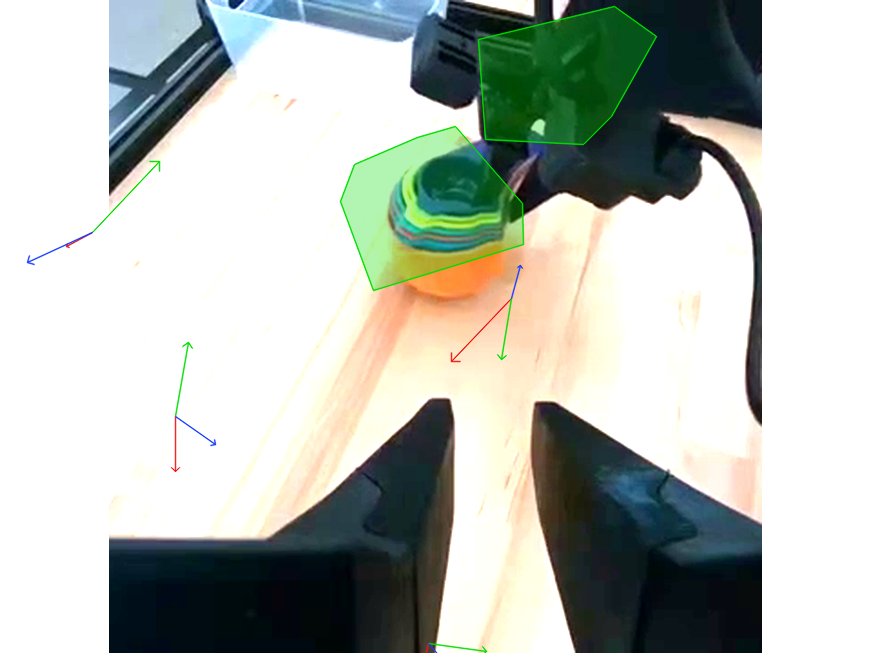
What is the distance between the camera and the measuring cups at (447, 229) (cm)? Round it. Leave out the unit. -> 37
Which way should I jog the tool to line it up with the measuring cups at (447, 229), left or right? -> left
